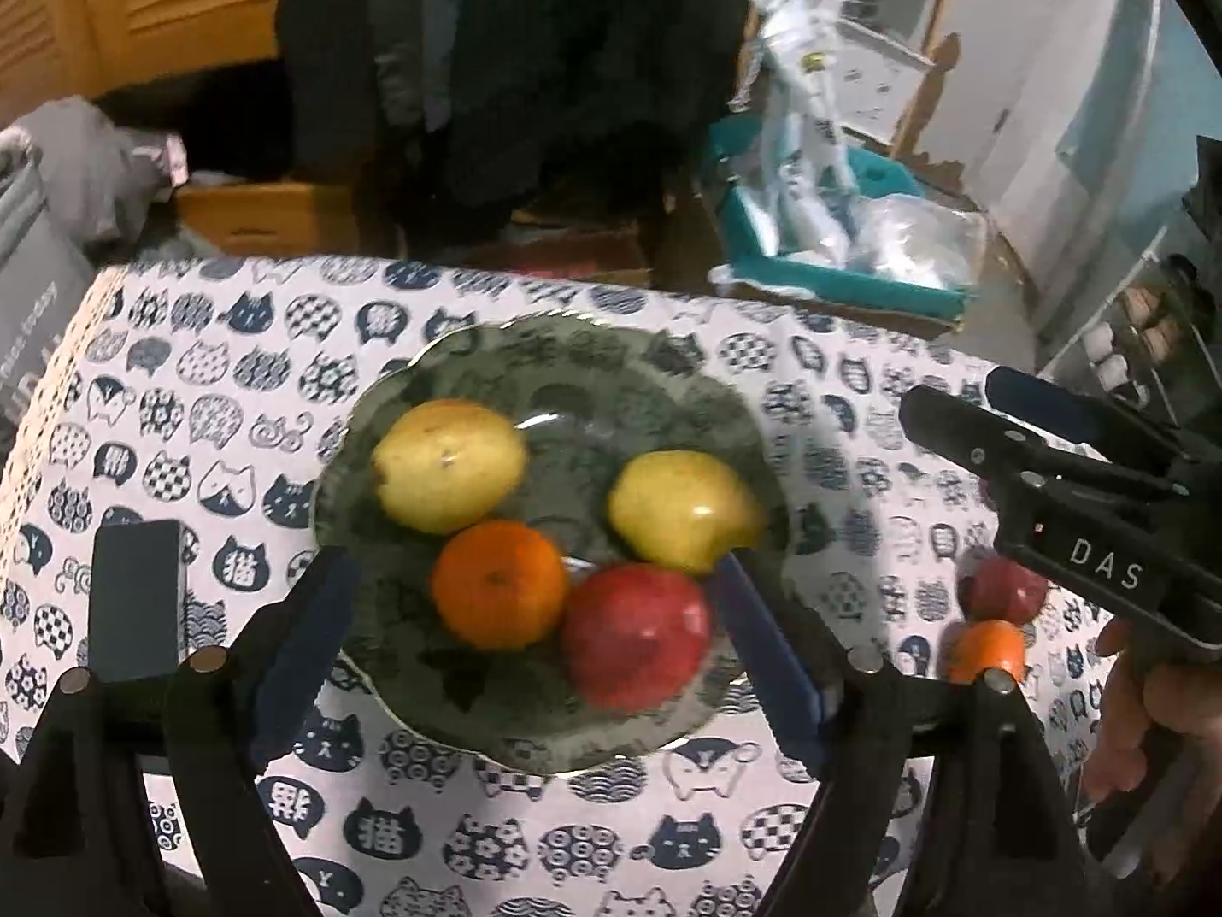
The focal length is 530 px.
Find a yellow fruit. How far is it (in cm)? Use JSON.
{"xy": [450, 459], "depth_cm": 25.1}
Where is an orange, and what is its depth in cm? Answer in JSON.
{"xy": [497, 582], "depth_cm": 22.9}
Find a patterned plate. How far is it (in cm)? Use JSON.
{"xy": [592, 393], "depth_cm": 34.3}
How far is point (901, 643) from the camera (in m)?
0.256
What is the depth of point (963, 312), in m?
0.484
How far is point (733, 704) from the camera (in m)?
0.238
